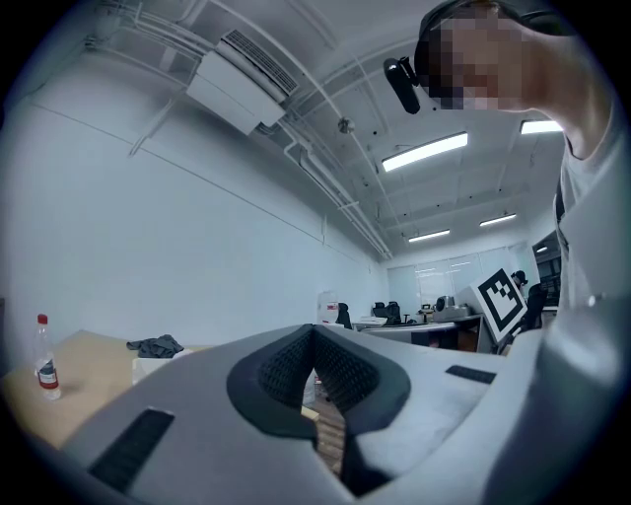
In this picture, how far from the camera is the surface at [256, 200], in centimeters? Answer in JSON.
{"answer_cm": 164}
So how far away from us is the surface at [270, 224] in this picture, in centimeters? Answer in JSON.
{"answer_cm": 176}
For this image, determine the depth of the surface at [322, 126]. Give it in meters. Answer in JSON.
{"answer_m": 2.03}
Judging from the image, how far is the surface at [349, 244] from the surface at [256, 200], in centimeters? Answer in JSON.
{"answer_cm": 245}
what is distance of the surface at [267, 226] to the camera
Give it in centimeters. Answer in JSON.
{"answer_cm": 172}
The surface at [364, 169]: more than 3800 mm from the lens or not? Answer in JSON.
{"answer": false}
